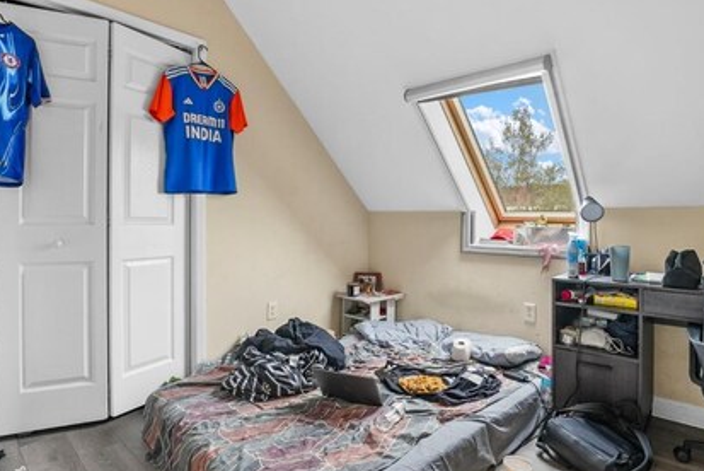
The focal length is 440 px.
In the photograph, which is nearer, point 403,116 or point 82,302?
point 82,302

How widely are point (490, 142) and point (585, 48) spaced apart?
107 cm

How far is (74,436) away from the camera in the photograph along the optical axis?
7.42 ft

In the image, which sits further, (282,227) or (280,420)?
(282,227)

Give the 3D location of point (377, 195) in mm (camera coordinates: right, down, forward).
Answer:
(233, -340, 3783)

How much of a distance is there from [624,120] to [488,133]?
99 centimetres

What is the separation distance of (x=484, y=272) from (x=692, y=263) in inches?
53.4

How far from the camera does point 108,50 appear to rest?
247 cm

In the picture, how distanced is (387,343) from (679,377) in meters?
1.71

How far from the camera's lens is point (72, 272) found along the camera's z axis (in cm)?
236

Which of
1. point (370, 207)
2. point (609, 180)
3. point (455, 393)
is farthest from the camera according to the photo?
point (370, 207)

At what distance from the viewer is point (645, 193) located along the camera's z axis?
96.1 inches

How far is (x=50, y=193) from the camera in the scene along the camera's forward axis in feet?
7.56

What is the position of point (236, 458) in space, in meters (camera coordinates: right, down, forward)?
(-0.42, 0.82, 1.59)

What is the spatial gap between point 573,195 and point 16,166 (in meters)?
3.04

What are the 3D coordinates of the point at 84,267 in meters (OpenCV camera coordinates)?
(-1.42, 0.17, 2.39)

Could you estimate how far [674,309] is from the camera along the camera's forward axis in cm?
198

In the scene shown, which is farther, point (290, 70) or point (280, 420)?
point (290, 70)

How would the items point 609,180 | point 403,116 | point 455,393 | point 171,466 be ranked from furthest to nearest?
point 403,116 > point 609,180 > point 455,393 > point 171,466

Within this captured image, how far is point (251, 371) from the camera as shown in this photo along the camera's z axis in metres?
2.24

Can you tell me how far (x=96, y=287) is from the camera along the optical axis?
2.41 meters

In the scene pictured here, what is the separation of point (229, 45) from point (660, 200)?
287cm

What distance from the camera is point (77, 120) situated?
238cm
